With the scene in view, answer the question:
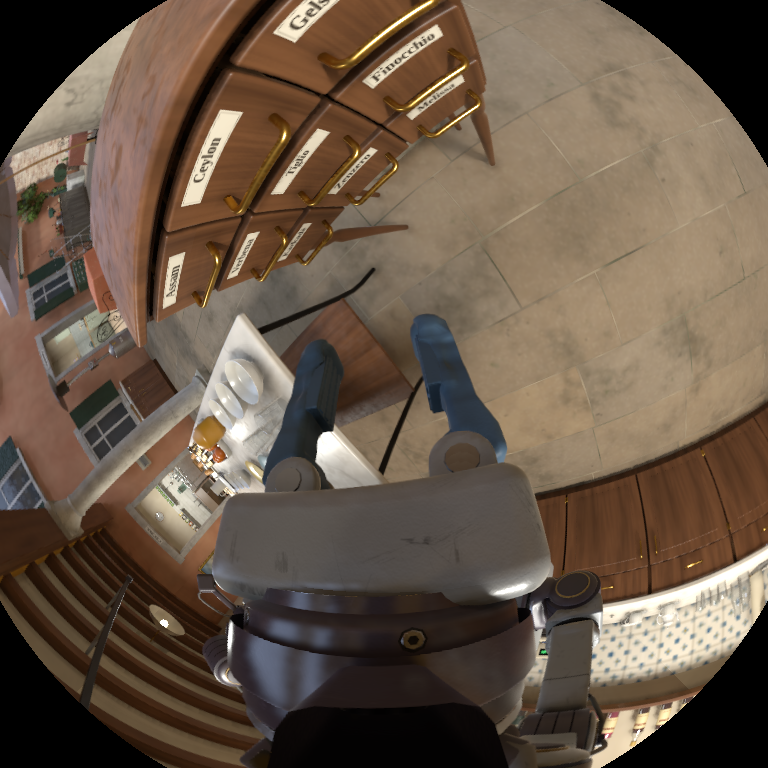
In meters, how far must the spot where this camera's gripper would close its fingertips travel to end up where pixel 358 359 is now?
1.071

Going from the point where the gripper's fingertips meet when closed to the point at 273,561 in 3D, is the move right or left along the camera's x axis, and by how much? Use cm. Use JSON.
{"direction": "left", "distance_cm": 1.8}

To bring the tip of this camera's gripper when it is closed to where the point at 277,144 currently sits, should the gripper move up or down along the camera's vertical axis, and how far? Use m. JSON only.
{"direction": "up", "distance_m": 0.180}

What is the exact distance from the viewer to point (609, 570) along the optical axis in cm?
75.6

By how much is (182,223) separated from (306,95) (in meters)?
0.168

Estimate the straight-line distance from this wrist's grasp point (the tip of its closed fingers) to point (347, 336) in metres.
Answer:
1.044

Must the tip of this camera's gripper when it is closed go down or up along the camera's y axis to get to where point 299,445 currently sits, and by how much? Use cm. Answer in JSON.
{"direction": "down", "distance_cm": 3.7}

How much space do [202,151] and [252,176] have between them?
0.081 m

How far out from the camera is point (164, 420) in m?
2.192

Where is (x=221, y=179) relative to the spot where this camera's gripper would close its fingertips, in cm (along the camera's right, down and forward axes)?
(-14.8, -17.5, 4.1)

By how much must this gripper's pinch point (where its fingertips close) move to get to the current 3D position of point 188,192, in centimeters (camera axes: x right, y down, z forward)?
(-16.9, -15.3, 2.4)

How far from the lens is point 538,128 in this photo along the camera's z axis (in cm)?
55.8

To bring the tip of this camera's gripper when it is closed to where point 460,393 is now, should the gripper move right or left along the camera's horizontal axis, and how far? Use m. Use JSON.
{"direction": "right", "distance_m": 0.028}

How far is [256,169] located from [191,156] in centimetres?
8.4

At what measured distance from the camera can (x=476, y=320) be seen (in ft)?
3.839

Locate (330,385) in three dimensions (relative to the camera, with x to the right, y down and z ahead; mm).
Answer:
(-22, 1, 109)

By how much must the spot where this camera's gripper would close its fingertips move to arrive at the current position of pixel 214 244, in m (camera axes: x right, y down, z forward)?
(-0.205, -0.155, 0.127)

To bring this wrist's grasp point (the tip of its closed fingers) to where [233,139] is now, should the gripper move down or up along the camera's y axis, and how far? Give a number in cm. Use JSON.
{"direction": "up", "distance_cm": 18.6}

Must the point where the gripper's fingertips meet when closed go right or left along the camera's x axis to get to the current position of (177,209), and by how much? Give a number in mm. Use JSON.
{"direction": "left", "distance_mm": 185}

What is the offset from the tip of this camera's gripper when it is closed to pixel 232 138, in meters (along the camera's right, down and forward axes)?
(-0.121, -0.186, 0.004)
